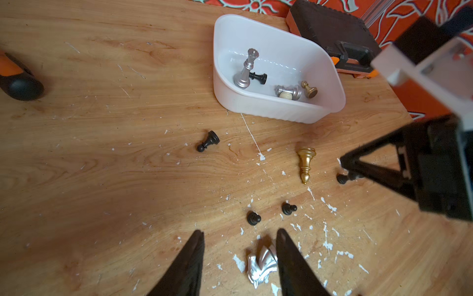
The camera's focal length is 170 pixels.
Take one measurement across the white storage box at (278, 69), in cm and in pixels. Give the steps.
True size ~ 16.9 cm
Edge pixels: (271, 118), (285, 31)
Apparent size = sqrt((285 - 271)**2 + (118 - 31)**2) = 88 px
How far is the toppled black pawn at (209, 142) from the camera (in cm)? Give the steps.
True size ~ 3.1 cm
Edge pixels: (202, 152), (216, 134)
Apparent size = sqrt((216 - 202)**2 + (152 - 134)**2) = 23 px
Distance = focal length * true size / apparent size = 170 * 3.1 / 23 = 22.9 cm
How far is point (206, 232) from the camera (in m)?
0.203
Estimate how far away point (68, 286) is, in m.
0.150
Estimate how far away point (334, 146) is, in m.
0.339
